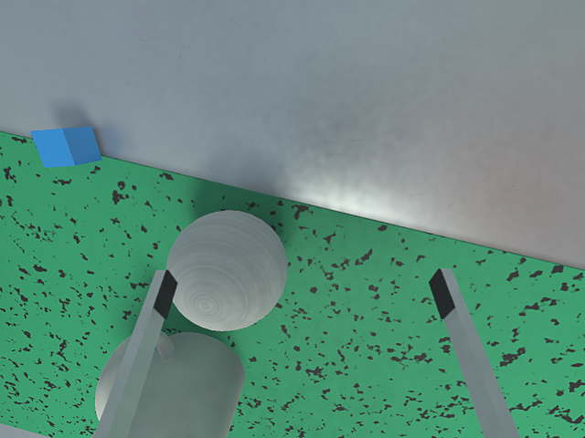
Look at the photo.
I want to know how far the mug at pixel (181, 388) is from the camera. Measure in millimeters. 183 mm
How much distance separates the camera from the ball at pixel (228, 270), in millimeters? 127 mm
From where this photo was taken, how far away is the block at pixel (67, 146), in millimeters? 158 mm
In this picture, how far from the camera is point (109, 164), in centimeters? 18.2 cm
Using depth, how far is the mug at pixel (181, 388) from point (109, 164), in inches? 6.1 in
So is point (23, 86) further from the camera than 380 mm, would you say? No
